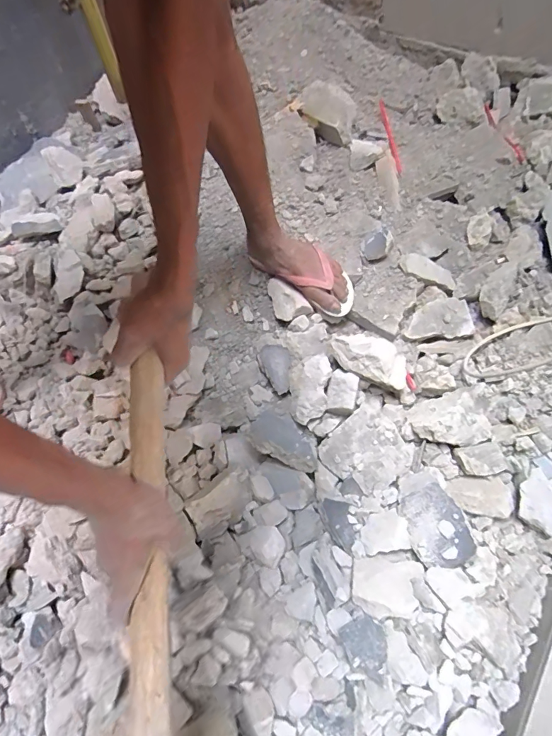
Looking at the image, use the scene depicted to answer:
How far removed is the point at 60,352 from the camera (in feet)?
2.921

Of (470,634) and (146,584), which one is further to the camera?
(470,634)

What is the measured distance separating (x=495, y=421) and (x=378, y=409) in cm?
20.1

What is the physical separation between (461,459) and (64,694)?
27.73 inches

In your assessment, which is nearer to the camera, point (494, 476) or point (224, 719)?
point (224, 719)

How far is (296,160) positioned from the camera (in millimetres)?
927

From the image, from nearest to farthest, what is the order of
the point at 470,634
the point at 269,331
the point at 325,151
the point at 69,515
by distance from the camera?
1. the point at 470,634
2. the point at 69,515
3. the point at 269,331
4. the point at 325,151

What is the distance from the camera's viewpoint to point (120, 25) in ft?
0.965

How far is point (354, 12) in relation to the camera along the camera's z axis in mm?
1119

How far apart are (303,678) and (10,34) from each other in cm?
147.6

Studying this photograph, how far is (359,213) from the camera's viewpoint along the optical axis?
0.912m

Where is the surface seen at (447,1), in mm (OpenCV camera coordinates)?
(416, -887, 1004)

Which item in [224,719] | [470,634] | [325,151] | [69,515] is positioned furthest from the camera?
[325,151]

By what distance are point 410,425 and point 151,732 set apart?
0.570 metres

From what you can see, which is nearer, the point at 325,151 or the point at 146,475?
the point at 146,475

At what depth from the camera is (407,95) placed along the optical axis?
42.90 inches

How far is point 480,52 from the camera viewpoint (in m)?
1.049

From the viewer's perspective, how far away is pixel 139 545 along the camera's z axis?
0.370 meters

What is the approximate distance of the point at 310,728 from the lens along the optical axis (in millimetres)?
577

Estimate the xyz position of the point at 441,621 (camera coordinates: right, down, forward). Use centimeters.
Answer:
(24.6, 37.6, 61.5)

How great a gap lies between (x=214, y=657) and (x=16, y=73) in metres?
1.354

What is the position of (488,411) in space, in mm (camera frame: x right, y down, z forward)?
(380, 78, 741)

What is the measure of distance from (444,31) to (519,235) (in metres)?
0.614
